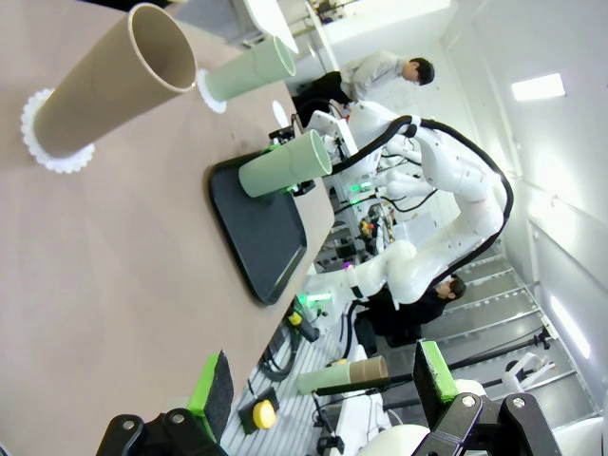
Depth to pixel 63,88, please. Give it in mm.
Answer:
225 millimeters
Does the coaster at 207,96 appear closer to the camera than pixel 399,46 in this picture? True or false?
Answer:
true
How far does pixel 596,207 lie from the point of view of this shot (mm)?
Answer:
2162 millimeters
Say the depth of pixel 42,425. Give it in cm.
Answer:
18.8 centimeters
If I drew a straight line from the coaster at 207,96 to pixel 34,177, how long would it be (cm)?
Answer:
41.4 centimeters
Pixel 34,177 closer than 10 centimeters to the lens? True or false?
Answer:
false
